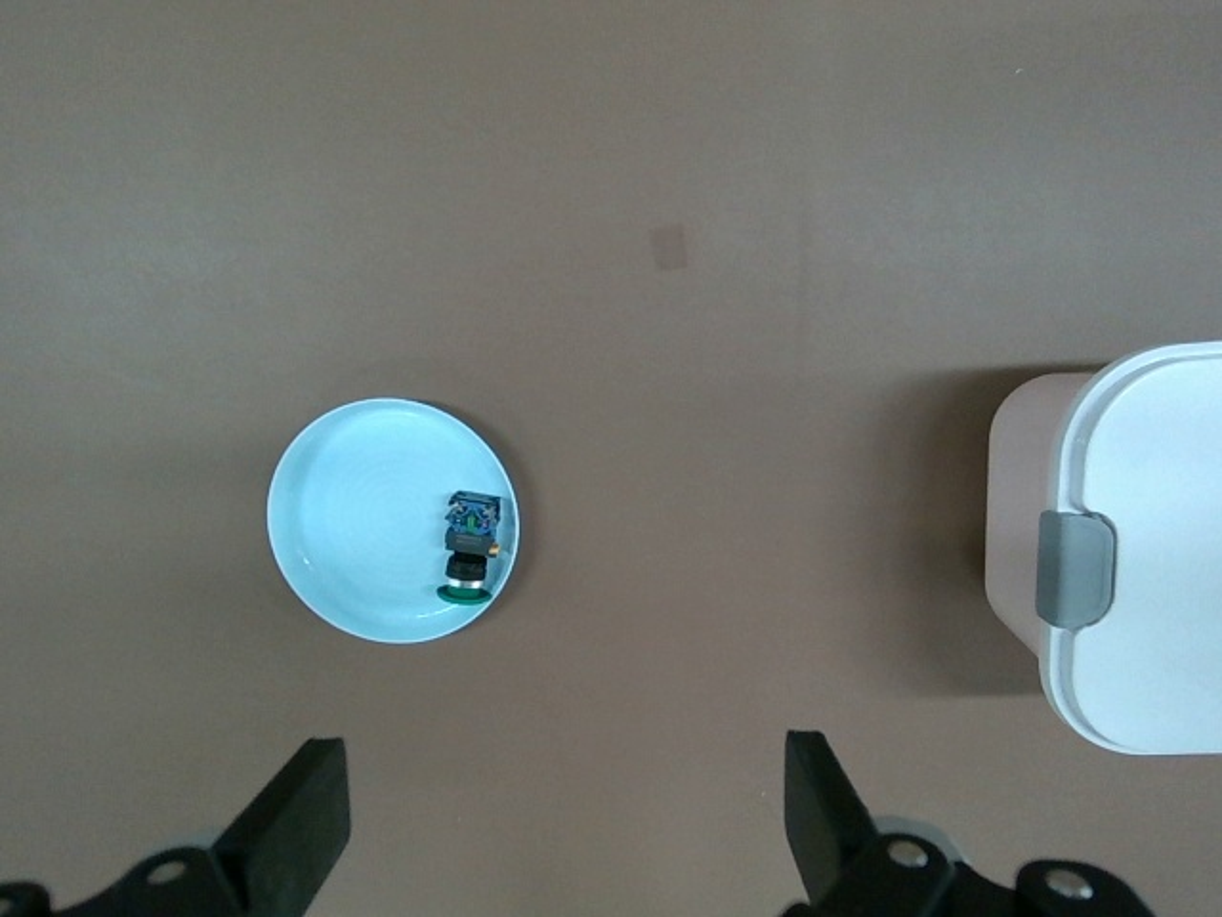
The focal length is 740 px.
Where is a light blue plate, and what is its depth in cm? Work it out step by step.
Location: (367, 478)
Edge pixels: (268, 521), (516, 521)
Apparent size = 516 - 268 = 248 px
Physical size ≈ 18.3 cm
Distance from the camera = focal length · physical size / apparent size = 740 · 18.3 / 248 = 54.6 cm
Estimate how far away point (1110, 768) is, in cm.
59.1
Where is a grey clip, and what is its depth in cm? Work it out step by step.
Location: (1075, 572)
Edge pixels: (1073, 629), (1078, 515)
Apparent size = √((1078 - 1073)² + (629 - 515)²) = 114 px
Physical size ≈ 6.4 cm
Distance from the camera = focal length · physical size / apparent size = 740 · 6.4 / 114 = 41.5 cm
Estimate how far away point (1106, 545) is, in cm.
39.8
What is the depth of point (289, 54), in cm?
50.1
